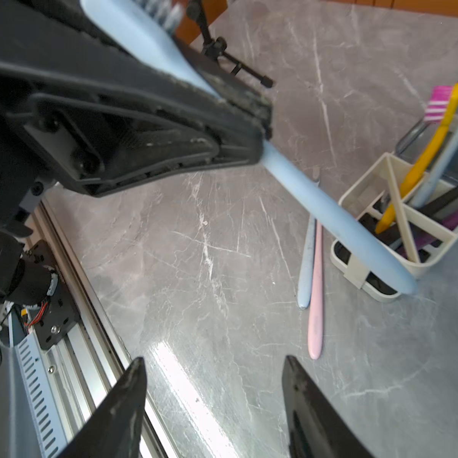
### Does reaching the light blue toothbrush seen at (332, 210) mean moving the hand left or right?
right

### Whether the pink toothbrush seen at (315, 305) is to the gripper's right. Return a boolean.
true

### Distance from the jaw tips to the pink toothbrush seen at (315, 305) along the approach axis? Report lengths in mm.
163 millimeters

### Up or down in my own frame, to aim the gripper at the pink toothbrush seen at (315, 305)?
down

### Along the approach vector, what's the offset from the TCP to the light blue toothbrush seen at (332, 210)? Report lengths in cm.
2.7 centimeters

